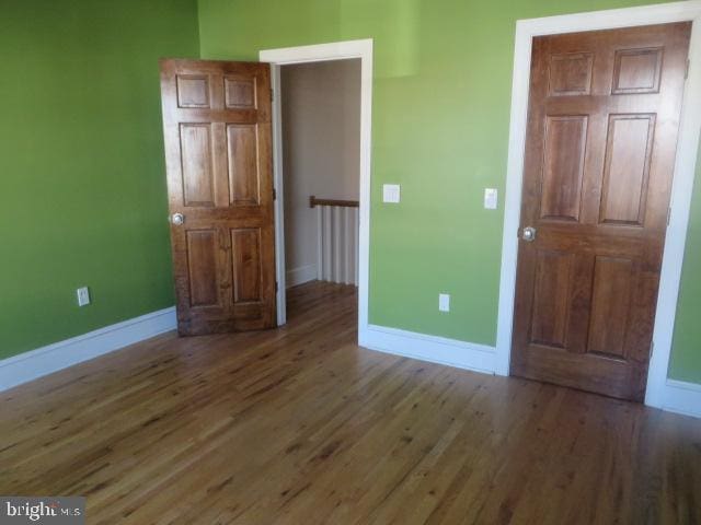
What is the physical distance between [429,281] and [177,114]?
2.15m

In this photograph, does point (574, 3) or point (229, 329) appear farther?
point (229, 329)

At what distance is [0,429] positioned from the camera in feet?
8.73

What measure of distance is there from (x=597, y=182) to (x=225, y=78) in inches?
102

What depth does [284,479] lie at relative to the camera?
227 cm

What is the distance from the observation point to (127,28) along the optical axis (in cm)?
358

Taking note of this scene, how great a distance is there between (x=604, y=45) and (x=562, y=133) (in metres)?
0.49

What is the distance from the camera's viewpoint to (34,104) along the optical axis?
3080mm

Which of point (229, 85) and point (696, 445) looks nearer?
point (696, 445)

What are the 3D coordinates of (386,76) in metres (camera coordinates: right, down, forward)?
(0.23, -1.23, 3.39)

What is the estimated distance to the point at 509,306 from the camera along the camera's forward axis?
3.25 metres

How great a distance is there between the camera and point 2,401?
9.67 ft

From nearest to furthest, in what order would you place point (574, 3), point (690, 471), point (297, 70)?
point (690, 471) < point (574, 3) < point (297, 70)

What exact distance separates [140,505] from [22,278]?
1.78 metres

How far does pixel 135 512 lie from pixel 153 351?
5.90 ft

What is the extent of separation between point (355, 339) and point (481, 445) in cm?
159

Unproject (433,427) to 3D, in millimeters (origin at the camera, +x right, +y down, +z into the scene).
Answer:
(437, 872, 2721)

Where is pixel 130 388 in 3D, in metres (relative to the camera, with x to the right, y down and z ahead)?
(-1.34, 0.77, 3.13)

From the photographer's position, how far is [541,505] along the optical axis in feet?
6.89

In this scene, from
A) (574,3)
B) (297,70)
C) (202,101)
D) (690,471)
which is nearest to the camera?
(690,471)

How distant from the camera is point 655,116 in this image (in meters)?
2.70

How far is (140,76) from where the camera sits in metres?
3.71

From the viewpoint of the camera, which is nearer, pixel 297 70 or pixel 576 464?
pixel 576 464
